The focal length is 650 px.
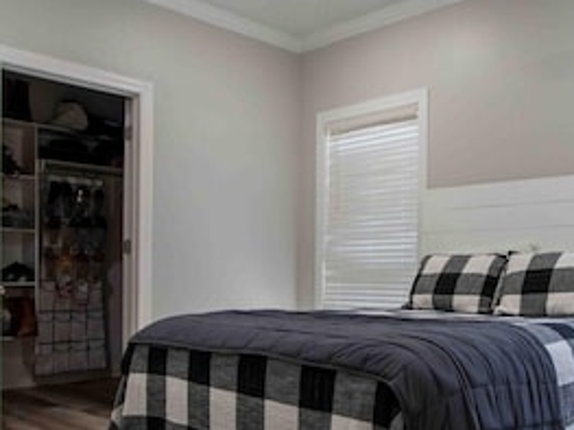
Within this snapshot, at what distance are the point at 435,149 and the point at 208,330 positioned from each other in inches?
93.5

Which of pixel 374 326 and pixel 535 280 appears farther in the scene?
pixel 535 280

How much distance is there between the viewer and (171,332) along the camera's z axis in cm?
253

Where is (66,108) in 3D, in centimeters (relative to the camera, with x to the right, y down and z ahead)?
(-166, -80, 545)

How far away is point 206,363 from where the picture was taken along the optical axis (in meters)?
2.31

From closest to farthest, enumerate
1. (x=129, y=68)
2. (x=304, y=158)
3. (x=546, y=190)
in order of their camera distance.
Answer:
(x=546, y=190) → (x=129, y=68) → (x=304, y=158)

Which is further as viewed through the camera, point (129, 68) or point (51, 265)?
point (51, 265)

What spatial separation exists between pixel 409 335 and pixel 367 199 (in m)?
2.86

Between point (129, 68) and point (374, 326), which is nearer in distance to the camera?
point (374, 326)

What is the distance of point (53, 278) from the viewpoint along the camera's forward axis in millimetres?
5405

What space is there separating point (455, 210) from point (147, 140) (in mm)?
2020

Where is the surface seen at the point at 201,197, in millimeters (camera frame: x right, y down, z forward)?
(-561, -104, 4672)

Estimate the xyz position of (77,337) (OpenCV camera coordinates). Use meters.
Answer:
(-1.64, 1.00, 5.46)

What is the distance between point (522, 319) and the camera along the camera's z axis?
262 centimetres

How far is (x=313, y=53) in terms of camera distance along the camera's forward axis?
5223 mm

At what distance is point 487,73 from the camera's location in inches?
155

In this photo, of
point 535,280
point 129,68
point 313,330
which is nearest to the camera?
point 313,330

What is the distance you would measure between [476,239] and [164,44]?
2415 millimetres

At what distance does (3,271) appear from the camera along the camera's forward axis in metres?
5.05

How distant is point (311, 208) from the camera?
511 cm

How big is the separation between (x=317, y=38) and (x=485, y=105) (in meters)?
1.67

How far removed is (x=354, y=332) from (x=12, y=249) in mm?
3937

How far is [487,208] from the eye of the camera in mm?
3818
